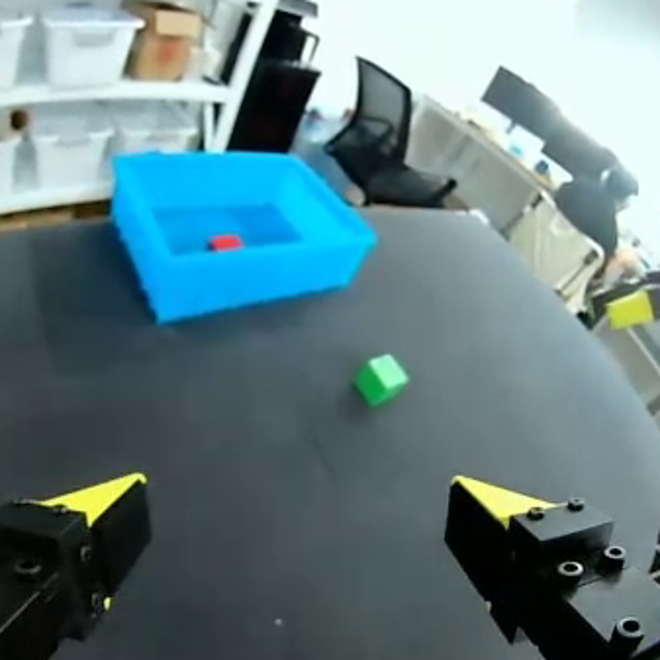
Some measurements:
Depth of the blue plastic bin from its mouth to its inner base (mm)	67mm
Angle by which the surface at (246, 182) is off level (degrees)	86°
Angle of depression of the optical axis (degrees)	40°
